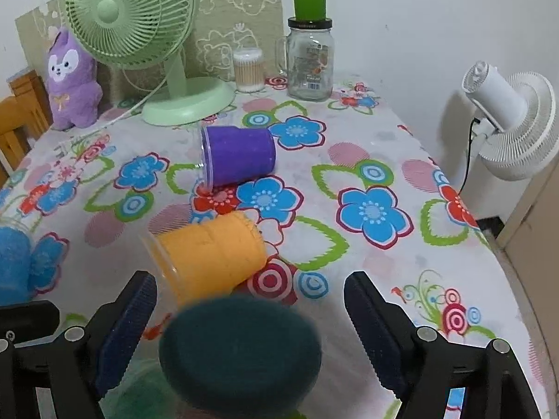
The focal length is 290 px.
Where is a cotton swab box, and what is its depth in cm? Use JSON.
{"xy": [250, 70], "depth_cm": 48.5}
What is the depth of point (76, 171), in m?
0.39
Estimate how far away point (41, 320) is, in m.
0.10
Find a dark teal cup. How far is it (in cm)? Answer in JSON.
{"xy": [240, 358], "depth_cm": 9.1}
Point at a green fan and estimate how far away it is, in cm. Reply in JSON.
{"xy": [159, 35], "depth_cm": 31.9}
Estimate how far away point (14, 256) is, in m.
0.22
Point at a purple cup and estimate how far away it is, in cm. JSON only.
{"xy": [240, 156], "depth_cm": 28.7}
